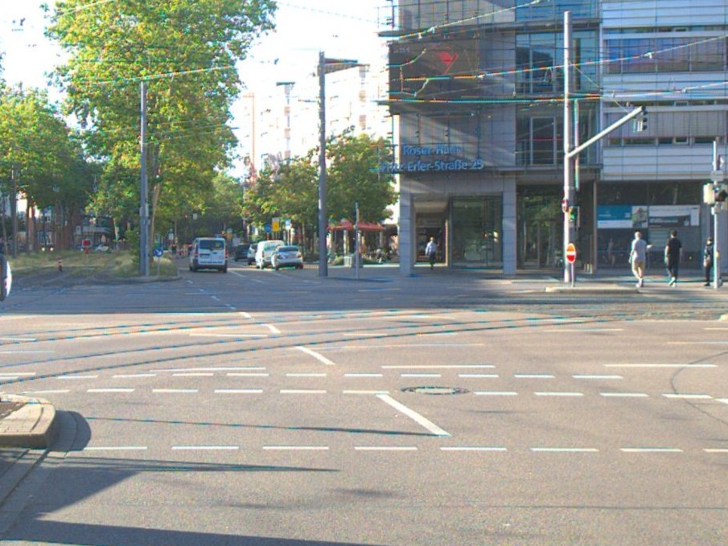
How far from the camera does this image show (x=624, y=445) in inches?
416

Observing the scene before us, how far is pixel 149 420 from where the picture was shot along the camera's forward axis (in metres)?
11.6

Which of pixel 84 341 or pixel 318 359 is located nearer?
pixel 318 359

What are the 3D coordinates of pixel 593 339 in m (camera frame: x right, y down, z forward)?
(3.67, 1.02, 21.18)

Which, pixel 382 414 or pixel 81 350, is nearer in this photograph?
pixel 382 414

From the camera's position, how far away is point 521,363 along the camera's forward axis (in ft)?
57.7

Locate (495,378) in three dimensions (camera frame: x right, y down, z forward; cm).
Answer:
(155, 119, 1561)

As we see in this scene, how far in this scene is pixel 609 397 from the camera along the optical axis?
13.8 metres

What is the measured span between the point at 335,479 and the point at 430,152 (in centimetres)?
5502

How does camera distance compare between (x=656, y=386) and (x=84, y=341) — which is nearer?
(x=656, y=386)

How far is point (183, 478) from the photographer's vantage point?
8.75 metres

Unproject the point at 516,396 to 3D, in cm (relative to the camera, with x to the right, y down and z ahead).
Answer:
(159, 124, 1381)

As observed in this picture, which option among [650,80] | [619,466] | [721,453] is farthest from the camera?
[650,80]

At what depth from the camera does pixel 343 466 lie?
30.4 ft

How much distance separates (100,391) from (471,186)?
5111 cm

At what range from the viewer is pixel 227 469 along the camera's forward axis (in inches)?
360

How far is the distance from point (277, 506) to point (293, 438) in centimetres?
273

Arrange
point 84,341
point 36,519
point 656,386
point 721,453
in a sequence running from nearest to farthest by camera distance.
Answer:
point 36,519
point 721,453
point 656,386
point 84,341

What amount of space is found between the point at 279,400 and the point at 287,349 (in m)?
6.76

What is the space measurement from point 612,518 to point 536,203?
6165 cm

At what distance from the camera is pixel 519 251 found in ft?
240

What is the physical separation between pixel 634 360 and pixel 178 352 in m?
6.53

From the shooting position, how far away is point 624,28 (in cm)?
6130
